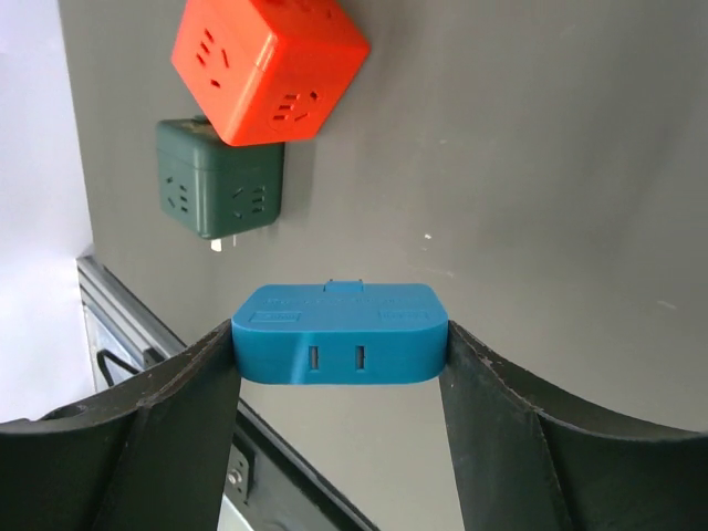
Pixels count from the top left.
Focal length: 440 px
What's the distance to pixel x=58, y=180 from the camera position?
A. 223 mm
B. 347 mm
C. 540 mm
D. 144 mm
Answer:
C.
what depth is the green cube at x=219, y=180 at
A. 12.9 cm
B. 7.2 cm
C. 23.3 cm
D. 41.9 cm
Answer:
C.
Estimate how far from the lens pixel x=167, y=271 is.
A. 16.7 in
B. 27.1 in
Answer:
A.
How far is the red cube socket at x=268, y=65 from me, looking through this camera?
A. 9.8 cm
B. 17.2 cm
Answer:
B.
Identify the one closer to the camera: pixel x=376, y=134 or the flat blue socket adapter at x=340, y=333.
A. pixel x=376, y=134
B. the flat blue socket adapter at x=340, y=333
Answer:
B.
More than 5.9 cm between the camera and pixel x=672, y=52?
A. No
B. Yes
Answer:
B.
